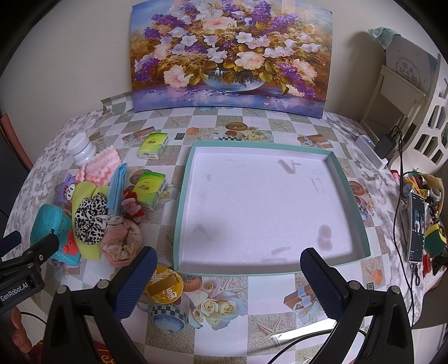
Is the shallow teal-rimmed white box lid at (184, 190) located more distant from the camera compared to the pink scrunchie at (121, 240)? Answer yes or no.
=> Yes.
I need to know if the blue face mask at (116, 185) is closer than 100 mm to the camera. Answer yes or no.
=> No.
Which has the larger distance to the camera, the flower painting at (230, 53) or the leopard-print scrunchie at (90, 219)? Use a full sentence.
=> From the camera's viewpoint, the farther of the flower painting at (230, 53) and the leopard-print scrunchie at (90, 219) is the flower painting.
What's the camera depth reading for the yellow-green cloth at (87, 193)? Use a full sentence.
=> Measured from the camera, the yellow-green cloth at (87, 193) is 238 mm away.
